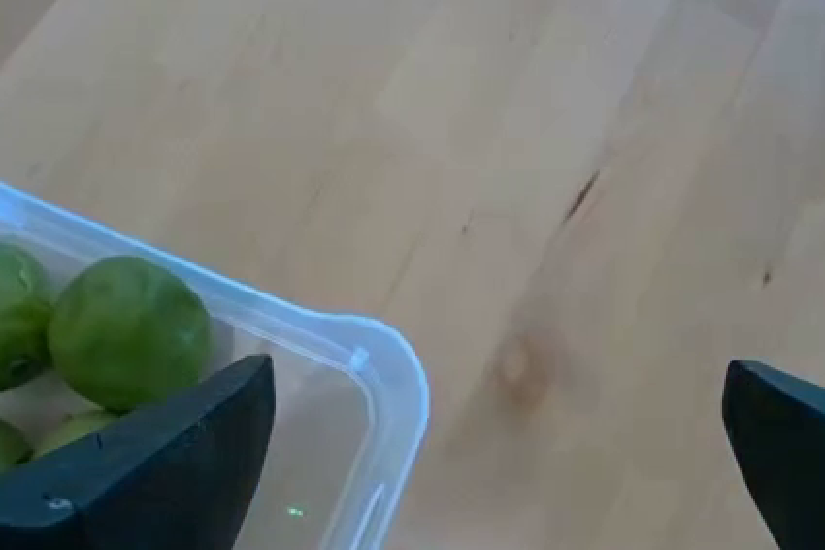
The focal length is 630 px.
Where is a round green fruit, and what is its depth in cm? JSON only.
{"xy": [129, 327], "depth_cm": 19.0}
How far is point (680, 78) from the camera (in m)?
0.287
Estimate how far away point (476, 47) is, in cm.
27.8
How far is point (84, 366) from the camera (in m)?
0.191
